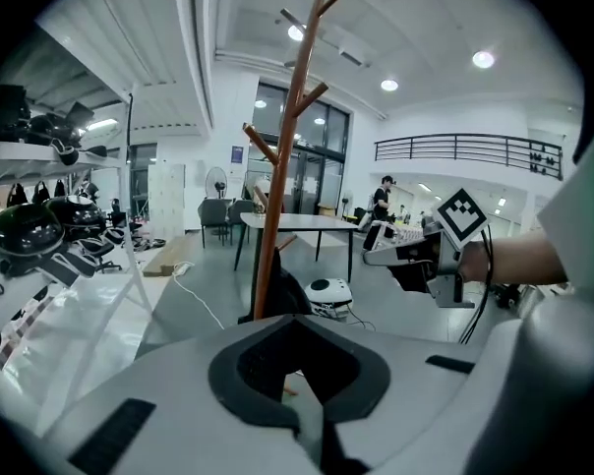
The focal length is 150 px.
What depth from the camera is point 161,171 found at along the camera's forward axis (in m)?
2.518

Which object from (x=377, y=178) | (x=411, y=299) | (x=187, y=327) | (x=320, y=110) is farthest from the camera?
(x=377, y=178)

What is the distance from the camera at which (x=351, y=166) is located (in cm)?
481.9

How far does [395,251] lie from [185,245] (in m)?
3.201

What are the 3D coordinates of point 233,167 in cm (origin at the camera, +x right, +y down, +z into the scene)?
(-169.2, -189.3, 358.9)

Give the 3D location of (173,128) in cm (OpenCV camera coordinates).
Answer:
(-308.4, -280.1, 256.3)

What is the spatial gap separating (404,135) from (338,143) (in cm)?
241.0

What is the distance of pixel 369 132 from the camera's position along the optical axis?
15.377ft

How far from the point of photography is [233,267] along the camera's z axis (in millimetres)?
1838

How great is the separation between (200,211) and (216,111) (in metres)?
3.164

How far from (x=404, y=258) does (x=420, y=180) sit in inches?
242.81

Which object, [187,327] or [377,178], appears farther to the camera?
[377,178]

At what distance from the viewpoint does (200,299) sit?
1.172m

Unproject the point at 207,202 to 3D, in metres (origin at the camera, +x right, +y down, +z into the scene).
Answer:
(-1.336, -0.542, 1.996)

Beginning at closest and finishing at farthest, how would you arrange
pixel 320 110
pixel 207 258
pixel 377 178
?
1. pixel 207 258
2. pixel 320 110
3. pixel 377 178

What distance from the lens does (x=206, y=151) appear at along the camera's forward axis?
3146mm

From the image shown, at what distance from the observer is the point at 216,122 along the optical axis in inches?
119.59

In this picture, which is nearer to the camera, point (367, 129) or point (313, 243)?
point (313, 243)

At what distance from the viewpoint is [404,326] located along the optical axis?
114.0cm

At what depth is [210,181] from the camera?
2784 millimetres

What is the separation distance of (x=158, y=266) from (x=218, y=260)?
1.025 m

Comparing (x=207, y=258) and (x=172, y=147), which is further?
(x=172, y=147)

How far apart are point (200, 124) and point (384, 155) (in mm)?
5911
